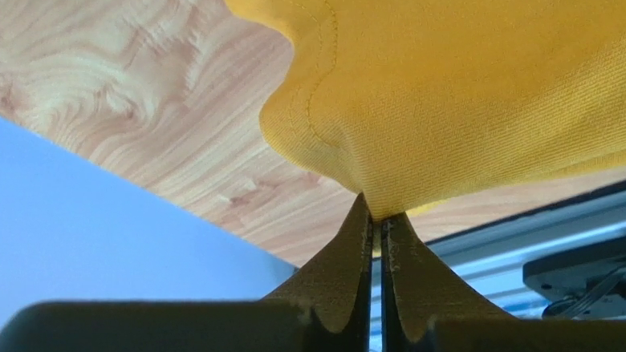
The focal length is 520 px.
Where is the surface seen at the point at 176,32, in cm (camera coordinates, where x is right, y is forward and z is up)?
(-4.9, 19.5, 5.3)

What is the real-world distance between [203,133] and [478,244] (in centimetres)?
15.4

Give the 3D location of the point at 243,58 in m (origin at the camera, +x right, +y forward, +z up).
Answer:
(-0.026, 0.199, 0.044)

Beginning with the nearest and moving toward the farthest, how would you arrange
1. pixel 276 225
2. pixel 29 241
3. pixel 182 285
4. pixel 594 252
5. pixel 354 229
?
pixel 354 229
pixel 594 252
pixel 276 225
pixel 29 241
pixel 182 285

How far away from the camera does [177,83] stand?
0.221 meters

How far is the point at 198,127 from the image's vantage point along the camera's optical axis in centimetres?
24.5

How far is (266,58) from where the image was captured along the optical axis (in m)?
0.195

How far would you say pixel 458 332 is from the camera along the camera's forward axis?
32 mm

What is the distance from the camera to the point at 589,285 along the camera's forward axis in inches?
10.85

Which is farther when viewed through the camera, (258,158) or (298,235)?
(298,235)

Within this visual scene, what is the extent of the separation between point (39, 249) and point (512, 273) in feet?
0.939

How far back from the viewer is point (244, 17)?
0.569ft

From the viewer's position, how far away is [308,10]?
15.7 centimetres

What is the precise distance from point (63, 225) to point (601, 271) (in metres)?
0.324

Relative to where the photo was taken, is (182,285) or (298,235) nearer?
(298,235)

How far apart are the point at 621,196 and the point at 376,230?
0.157 m

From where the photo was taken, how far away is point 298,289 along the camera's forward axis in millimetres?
85

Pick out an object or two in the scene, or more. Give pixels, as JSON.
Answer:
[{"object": "yellow cloth", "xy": [391, 170]}]
